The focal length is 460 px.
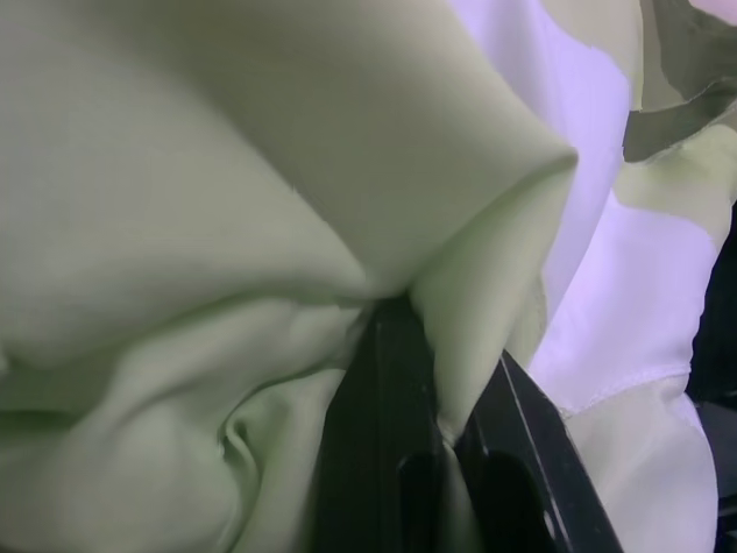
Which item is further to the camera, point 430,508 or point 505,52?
point 505,52

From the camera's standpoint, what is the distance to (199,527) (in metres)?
0.063

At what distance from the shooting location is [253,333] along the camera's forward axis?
6.7cm

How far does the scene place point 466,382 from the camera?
65 millimetres

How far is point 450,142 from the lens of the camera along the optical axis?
63 mm

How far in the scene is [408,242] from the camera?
0.072 m

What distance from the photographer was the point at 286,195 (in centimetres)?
6.6

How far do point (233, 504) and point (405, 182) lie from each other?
54 mm

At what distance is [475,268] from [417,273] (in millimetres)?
11

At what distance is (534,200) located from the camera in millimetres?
67

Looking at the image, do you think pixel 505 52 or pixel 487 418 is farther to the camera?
pixel 505 52

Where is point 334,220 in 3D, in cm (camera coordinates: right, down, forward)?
(-0.5, -0.9, 7.0)

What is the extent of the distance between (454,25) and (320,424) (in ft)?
0.192

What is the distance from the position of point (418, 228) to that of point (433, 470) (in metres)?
0.035

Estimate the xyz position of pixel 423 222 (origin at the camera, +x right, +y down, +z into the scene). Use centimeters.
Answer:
(0.8, -0.8, 7.0)

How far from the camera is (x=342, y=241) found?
72 millimetres

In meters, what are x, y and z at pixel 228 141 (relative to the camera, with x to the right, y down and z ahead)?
(-0.019, -0.018, 0.062)

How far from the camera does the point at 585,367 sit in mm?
107

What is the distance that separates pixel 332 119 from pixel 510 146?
0.025 meters

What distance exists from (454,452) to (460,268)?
27 mm
